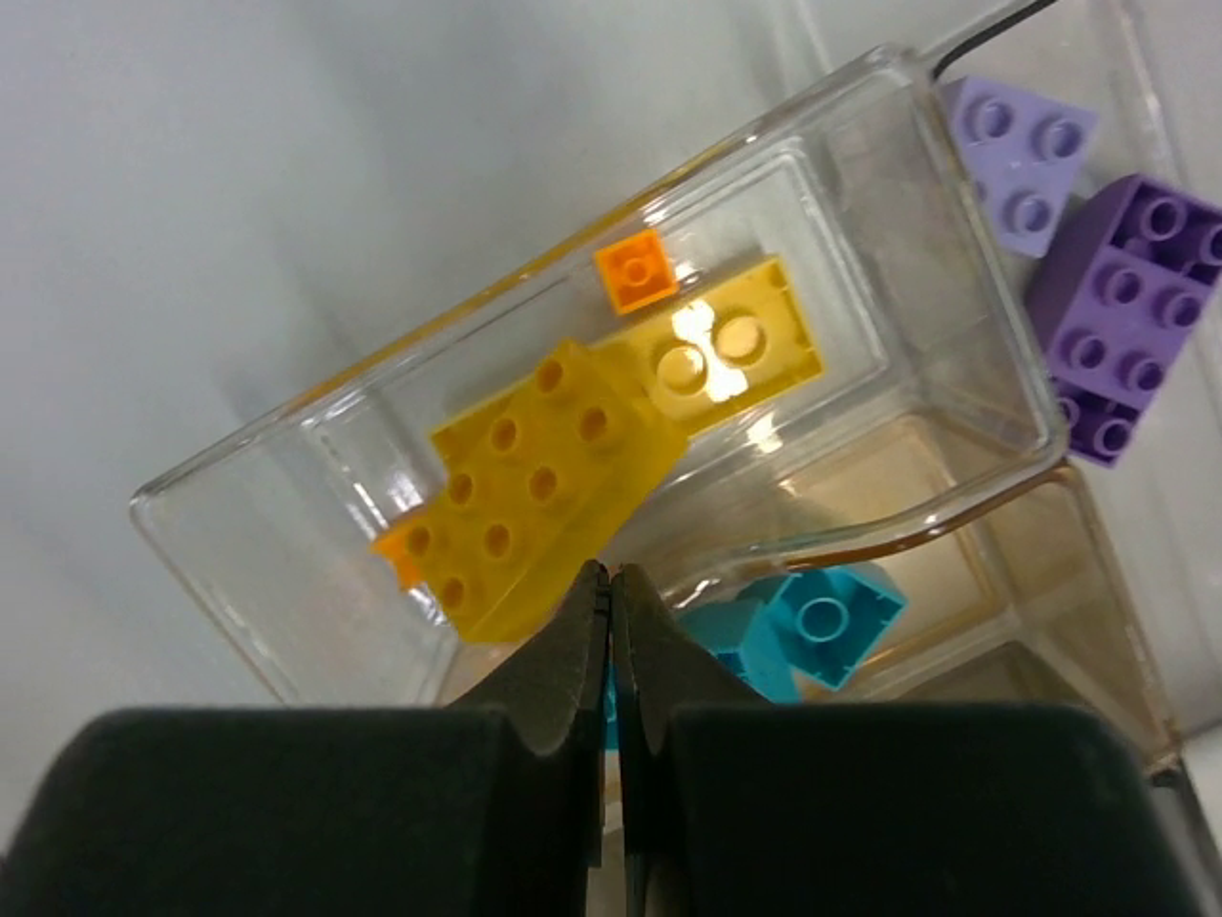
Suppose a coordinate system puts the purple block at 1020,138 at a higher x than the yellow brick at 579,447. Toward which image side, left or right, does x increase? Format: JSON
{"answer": "right"}
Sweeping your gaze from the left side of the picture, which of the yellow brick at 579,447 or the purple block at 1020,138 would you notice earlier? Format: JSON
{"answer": "the yellow brick"}
